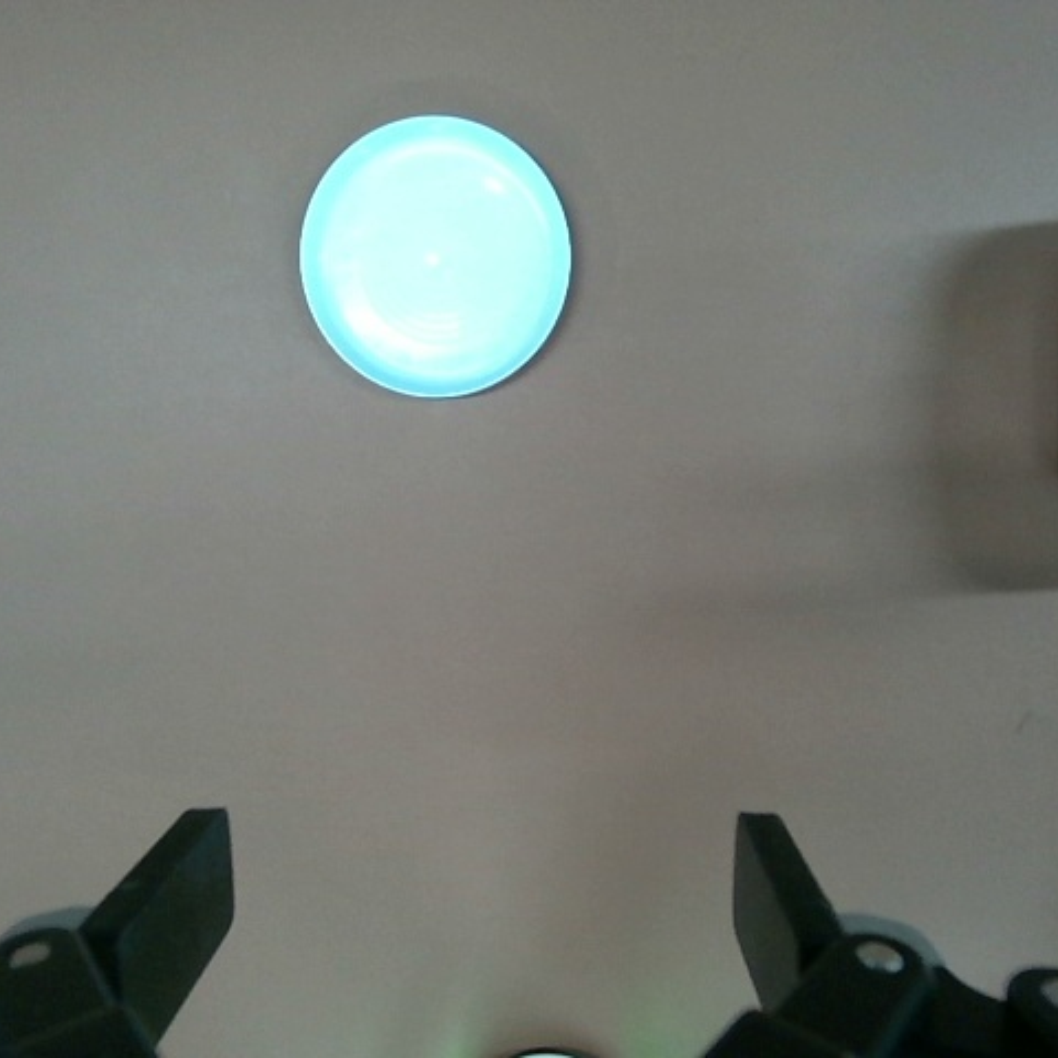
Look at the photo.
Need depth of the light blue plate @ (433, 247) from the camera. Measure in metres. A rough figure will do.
0.59
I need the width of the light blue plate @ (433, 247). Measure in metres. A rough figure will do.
0.19
